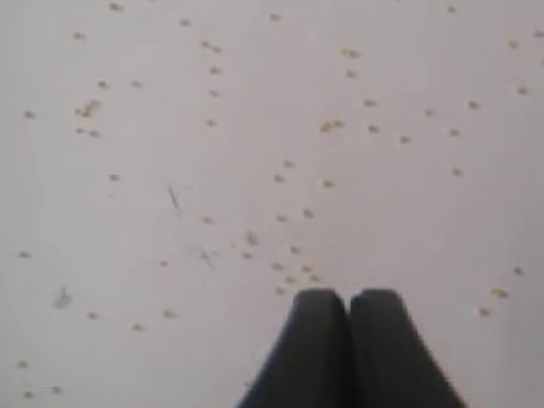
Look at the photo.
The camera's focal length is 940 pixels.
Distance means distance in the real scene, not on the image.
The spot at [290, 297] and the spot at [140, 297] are 1.4 inches apart.
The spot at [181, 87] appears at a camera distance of 8.9 inches.
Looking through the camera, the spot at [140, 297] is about 9.2 inches away.
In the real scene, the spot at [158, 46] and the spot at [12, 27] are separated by 1.4 inches, point to point.
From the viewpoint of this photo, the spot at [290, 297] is 9.0 inches away.
